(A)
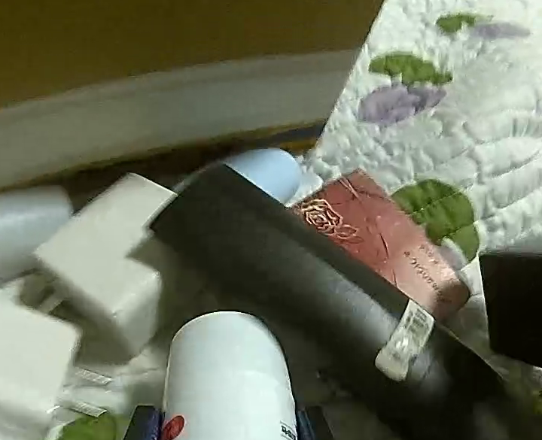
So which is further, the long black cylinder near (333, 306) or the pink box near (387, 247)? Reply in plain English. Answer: The pink box, I'd say.
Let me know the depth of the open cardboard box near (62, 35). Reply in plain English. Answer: 110 mm from the camera.
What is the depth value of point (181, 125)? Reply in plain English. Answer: 161 mm or so.
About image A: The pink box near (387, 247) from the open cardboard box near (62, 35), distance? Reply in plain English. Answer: Around 128 mm.
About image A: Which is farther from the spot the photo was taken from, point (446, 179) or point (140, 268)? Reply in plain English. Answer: The farther one is point (446, 179).
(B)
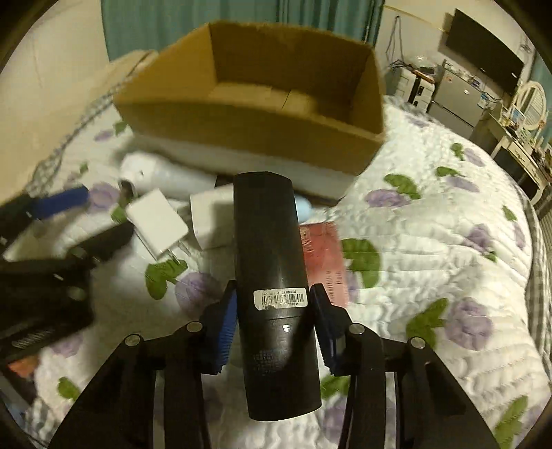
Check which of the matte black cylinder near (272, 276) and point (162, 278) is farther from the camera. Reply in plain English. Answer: Point (162, 278) is more distant.
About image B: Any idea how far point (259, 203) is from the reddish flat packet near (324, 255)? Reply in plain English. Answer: The distance is about 66 mm.
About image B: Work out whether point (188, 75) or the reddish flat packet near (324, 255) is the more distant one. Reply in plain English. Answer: Point (188, 75) is the farther one.
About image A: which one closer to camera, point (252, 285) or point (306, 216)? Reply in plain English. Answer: Point (252, 285), by the look of it.
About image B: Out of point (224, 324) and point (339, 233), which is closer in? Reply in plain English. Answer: Point (224, 324), it seems.
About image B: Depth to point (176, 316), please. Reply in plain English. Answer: About 141 mm from the camera.
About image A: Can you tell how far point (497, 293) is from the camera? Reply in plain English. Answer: 126 mm.
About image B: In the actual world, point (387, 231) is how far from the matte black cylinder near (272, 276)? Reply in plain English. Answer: About 107 mm, straight-line.
